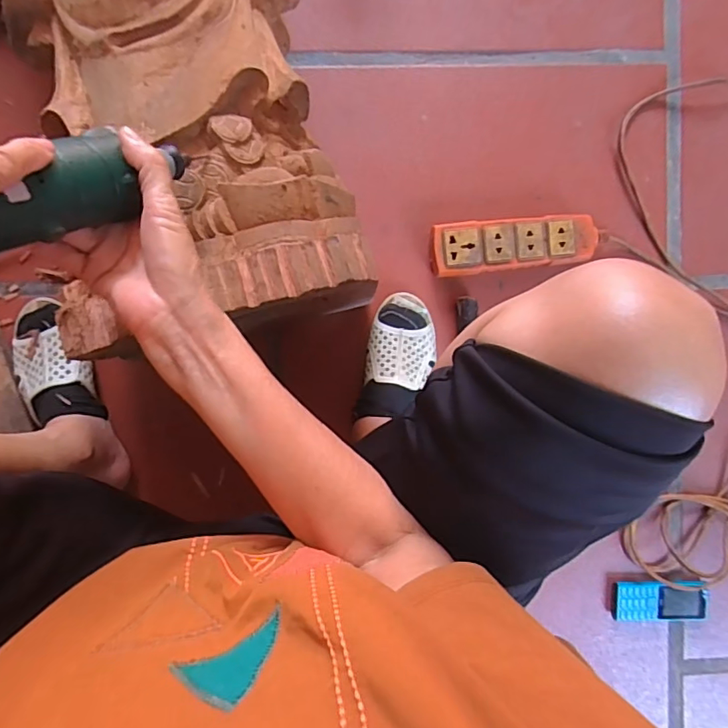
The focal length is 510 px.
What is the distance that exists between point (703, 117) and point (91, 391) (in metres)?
0.840

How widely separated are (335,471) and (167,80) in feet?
1.182

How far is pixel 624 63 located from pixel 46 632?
2.703ft

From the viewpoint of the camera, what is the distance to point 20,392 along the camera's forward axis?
608 millimetres

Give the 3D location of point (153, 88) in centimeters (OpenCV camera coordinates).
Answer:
(-17.8, -23.3, 43.5)

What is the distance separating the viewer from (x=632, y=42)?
653 mm

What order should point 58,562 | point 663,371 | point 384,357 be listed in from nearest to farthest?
point 663,371 < point 58,562 < point 384,357

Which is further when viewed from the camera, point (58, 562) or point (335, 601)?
point (58, 562)

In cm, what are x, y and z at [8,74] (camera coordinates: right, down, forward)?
(-42.2, -34.4, 61.0)

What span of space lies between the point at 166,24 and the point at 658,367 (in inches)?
18.38

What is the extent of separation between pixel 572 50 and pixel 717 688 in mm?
869

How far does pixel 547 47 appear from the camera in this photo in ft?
2.140

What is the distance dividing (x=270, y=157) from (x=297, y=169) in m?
0.025

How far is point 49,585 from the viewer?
359mm

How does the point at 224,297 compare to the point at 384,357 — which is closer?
the point at 224,297

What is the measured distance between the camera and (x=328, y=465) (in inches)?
13.45

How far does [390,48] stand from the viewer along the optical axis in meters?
0.640

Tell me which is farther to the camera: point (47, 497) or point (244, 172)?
point (244, 172)

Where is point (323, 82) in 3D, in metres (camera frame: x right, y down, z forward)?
(-0.050, -0.344, 0.627)

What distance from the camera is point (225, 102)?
0.443 m

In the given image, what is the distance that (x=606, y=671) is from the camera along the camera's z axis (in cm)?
67.7

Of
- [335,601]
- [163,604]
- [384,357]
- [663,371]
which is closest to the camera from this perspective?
[663,371]

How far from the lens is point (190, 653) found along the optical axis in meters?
0.291
